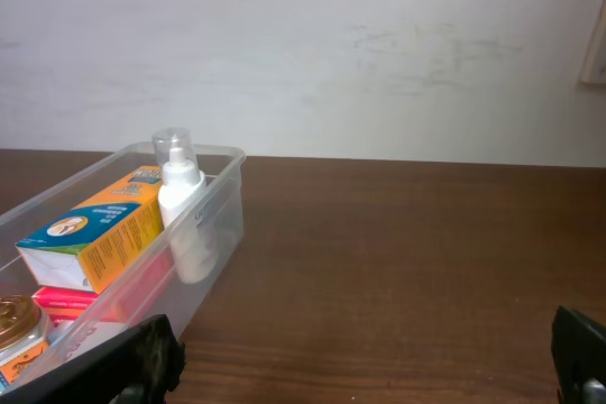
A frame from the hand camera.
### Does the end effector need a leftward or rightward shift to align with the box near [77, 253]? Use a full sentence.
For alignment with the box near [77, 253], the direction of travel is left.

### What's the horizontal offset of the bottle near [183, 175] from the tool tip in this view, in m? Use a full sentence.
The off-center distance of the bottle near [183, 175] from the gripper centerline is 0.144 meters to the left.

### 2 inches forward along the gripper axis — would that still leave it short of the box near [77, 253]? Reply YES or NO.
YES

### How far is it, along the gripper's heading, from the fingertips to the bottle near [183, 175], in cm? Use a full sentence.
The along-axis distance from the fingertips to the bottle near [183, 175] works out to 22.3 centimeters.

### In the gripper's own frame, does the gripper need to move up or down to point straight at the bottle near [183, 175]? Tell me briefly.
Shift down.

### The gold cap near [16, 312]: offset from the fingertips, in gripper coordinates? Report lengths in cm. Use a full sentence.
Shift 22.4 centimeters to the left, 9.9 centimeters down and 11.7 centimeters forward.

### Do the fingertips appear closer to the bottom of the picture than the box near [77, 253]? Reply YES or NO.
YES.

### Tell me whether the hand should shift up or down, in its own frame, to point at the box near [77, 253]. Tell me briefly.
Move the gripper down.

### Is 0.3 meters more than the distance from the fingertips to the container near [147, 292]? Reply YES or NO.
YES

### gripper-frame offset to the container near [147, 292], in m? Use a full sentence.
It's 0.136 meters to the left, 0.087 meters down and 0.124 meters forward in the gripper's frame.

